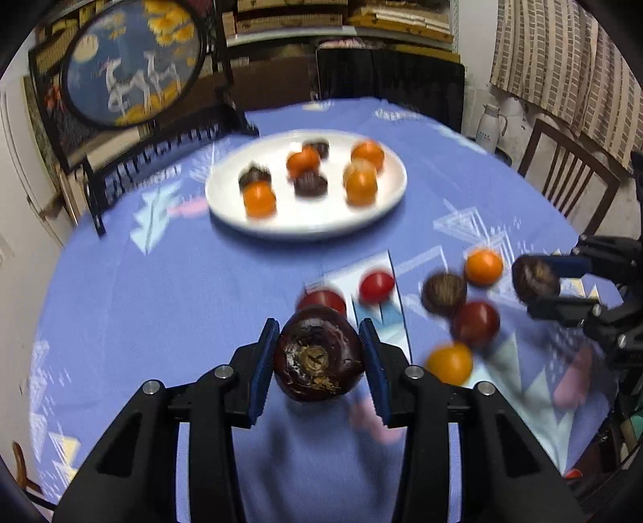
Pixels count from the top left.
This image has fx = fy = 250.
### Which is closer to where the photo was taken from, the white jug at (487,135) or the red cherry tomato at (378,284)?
The red cherry tomato.

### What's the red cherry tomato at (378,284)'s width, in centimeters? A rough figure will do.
3 cm.

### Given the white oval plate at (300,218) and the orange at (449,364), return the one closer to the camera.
The orange.

